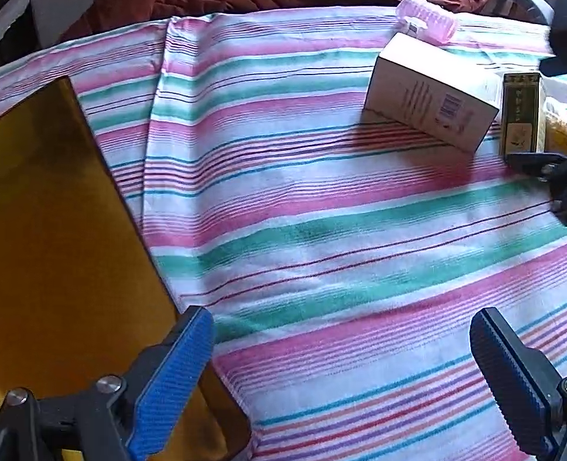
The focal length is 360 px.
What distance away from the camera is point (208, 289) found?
200 mm

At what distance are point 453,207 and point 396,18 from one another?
0.908 feet

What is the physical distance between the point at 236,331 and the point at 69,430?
120mm

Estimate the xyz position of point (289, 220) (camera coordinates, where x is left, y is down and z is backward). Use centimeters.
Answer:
(-0.4, -0.6, -21.3)

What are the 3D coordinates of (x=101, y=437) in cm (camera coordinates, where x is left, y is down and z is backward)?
(4.0, 4.3, -5.9)

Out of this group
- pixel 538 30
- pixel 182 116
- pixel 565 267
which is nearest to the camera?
pixel 565 267

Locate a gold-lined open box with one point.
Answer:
(10,209)

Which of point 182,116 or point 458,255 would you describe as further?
point 182,116

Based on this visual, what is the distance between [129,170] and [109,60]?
0.574 feet

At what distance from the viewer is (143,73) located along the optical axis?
29.9cm

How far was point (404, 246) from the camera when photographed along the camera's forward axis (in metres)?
0.204

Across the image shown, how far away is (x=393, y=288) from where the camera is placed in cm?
19.0

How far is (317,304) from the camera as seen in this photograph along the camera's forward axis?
0.609ft

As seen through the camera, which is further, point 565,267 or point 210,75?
point 210,75

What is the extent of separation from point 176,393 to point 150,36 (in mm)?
375

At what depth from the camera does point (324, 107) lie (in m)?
0.270

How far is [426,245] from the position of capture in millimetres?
205

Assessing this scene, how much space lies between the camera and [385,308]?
0.603 feet
